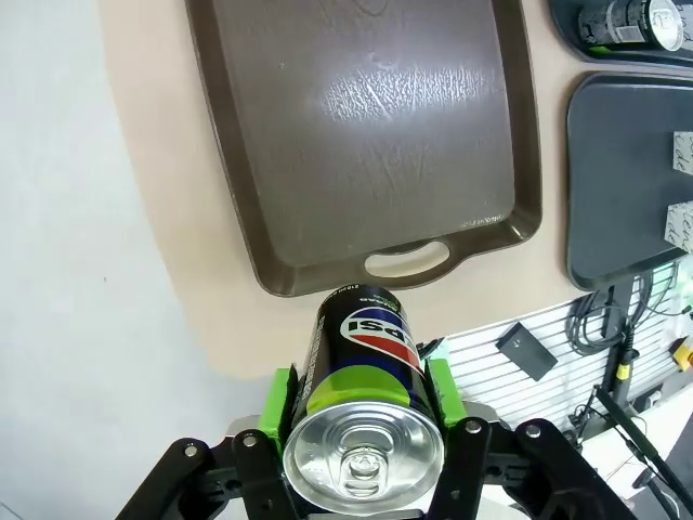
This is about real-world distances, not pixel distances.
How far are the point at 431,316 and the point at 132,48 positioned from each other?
404 millimetres

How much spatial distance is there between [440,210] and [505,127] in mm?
106

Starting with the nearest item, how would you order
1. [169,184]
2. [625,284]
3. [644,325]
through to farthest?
[169,184] → [625,284] → [644,325]

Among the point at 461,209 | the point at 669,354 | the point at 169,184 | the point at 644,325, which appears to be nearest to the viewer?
the point at 169,184

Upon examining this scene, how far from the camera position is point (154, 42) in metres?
0.275

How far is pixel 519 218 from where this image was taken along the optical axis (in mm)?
378

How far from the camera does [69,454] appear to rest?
1.130 meters

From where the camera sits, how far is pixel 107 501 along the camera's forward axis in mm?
1275

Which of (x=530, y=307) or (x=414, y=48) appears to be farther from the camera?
(x=530, y=307)

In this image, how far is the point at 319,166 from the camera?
1.118 ft

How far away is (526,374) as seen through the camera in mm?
689

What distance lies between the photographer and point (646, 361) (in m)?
0.760

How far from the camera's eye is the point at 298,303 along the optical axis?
1.302 ft

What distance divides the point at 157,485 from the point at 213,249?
29.8 centimetres

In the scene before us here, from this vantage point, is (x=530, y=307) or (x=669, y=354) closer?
(x=530, y=307)

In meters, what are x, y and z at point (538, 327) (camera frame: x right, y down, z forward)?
(0.349, 0.113, 0.649)

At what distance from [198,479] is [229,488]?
0.010m

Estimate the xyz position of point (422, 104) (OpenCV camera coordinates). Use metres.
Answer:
(0.068, -0.143, 0.327)

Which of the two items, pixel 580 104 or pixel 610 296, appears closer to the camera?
pixel 580 104

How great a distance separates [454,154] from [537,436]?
0.989ft

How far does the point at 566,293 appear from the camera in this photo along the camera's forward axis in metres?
0.438

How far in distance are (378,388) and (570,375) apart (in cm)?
79.9

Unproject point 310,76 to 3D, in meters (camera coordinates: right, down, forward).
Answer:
(-0.031, -0.160, 0.307)
